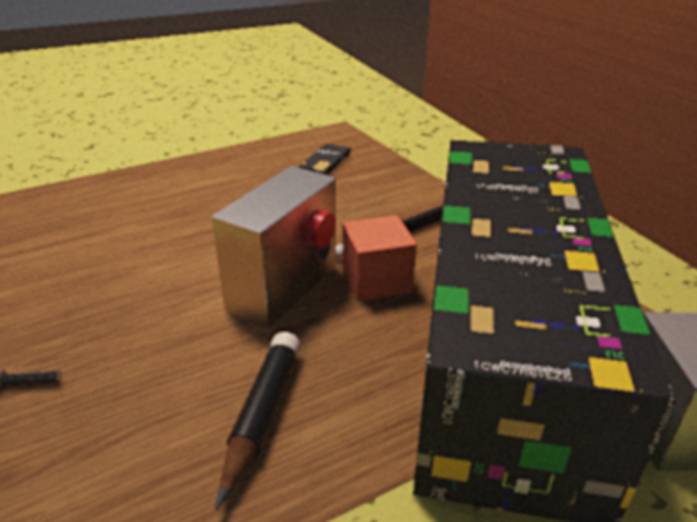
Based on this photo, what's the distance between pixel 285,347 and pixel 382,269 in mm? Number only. 82
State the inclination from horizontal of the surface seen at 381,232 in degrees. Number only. 0
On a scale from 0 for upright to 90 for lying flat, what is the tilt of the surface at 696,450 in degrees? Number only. 0
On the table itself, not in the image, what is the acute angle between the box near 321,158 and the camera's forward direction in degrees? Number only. 23
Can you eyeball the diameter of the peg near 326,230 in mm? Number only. 21
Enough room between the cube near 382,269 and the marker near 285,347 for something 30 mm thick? yep
